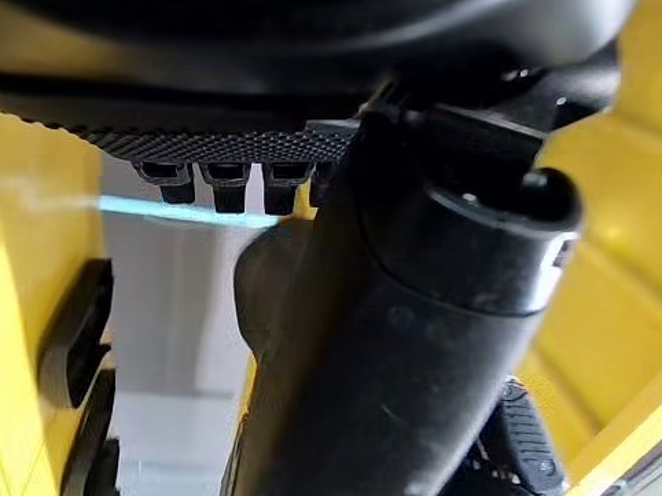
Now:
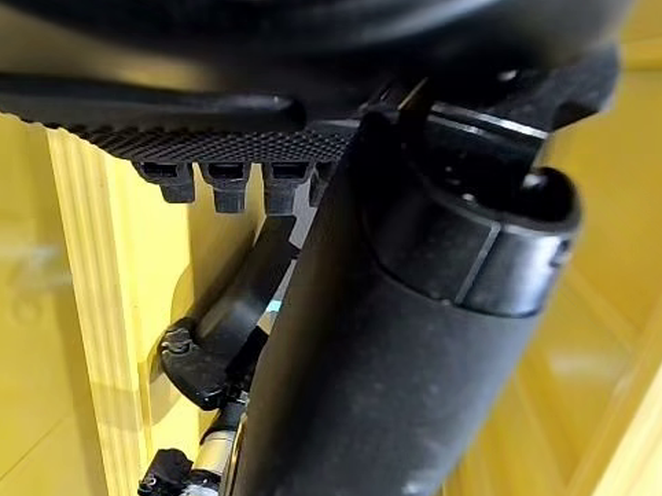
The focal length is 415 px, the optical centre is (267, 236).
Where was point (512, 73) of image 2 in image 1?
on the gripper
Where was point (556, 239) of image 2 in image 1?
on the gripper
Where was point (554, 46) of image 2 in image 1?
on the gripper
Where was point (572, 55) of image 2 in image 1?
on the gripper
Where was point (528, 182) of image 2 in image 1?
on the gripper
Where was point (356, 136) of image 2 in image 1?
on the gripper
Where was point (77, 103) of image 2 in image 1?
on the gripper
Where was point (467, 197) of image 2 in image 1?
on the gripper
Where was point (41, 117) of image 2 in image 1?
on the gripper
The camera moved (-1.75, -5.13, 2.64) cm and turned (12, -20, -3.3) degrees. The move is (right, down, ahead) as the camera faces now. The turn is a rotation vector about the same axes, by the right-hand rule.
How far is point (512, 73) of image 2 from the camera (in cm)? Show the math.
Match in image 1: it moves with the camera, so can't triangulate
Depth ≈ 5.0 cm
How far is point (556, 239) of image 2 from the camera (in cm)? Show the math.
Match in image 1: it moves with the camera, so can't triangulate
Depth ≈ 4.9 cm
